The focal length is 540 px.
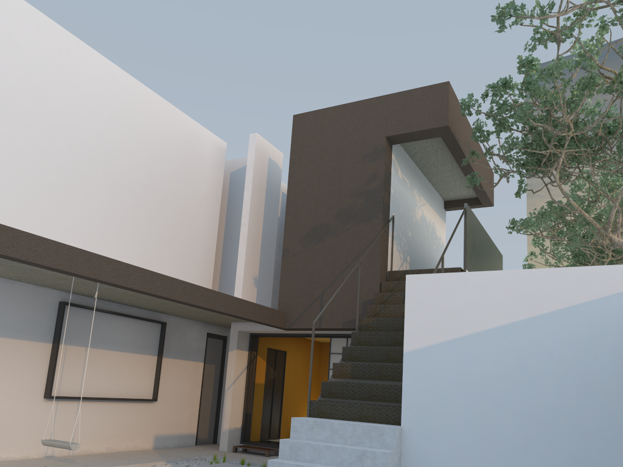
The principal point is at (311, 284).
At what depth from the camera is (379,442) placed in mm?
5114

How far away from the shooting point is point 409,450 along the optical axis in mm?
5123

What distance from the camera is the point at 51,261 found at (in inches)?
197

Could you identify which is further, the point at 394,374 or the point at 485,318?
the point at 394,374

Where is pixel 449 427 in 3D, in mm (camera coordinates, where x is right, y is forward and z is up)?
(1286, 4992, -1329)

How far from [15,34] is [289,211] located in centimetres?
449

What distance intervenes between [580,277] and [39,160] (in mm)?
6596

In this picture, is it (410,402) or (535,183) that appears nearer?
(410,402)

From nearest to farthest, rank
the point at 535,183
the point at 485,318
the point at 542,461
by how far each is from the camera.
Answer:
the point at 542,461 < the point at 485,318 < the point at 535,183

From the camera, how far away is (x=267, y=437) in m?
10.1

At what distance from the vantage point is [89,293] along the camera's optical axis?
7339mm

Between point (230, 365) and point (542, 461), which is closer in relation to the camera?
point (542, 461)

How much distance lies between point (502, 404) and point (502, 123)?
13.2ft

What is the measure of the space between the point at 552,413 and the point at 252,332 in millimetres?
5841

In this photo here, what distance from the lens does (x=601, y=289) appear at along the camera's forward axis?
4.63m

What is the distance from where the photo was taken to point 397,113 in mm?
8420

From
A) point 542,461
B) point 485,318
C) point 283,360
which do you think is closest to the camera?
point 542,461

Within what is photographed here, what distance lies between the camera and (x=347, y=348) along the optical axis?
667 centimetres

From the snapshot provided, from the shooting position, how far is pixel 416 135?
328 inches

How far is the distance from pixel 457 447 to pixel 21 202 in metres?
5.96

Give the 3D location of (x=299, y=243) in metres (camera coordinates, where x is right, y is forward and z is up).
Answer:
(-0.19, 8.79, 0.67)

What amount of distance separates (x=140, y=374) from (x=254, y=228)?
332 centimetres

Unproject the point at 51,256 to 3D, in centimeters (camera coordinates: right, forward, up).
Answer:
(-243, 501, 26)
